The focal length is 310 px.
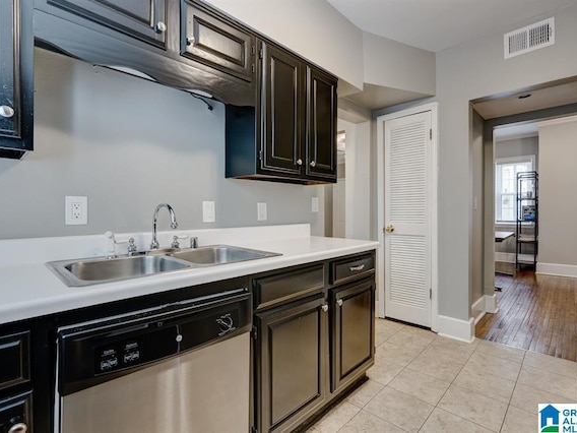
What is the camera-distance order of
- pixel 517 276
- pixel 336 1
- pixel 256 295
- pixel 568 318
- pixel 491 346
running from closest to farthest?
pixel 256 295 → pixel 336 1 → pixel 491 346 → pixel 568 318 → pixel 517 276

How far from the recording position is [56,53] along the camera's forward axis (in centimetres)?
134

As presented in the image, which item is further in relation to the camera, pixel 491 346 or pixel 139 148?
pixel 491 346

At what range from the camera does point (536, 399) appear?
190 centimetres

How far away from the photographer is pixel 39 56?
1.31 metres

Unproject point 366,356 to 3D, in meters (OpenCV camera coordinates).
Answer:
(0.52, 0.93, 2.04)

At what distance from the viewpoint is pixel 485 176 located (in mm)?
3501

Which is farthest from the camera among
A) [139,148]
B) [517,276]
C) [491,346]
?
[517,276]

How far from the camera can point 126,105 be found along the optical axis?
1.56 m

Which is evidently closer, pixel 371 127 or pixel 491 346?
pixel 491 346

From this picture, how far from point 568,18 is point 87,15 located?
3.10m

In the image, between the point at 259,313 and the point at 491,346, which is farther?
the point at 491,346

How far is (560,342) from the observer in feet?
8.93

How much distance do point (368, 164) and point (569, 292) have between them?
12.0 ft

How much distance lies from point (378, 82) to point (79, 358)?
2722 mm

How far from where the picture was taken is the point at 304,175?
6.80ft

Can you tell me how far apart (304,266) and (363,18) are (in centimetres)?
205

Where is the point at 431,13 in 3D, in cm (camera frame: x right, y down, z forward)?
(109, -155, 234)

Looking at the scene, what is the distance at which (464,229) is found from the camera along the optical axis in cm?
277

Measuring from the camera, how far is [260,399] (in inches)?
53.4

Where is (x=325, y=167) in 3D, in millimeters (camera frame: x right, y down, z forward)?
(270, -357, 2226)

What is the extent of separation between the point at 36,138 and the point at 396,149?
290 centimetres

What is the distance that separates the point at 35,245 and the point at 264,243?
1228mm
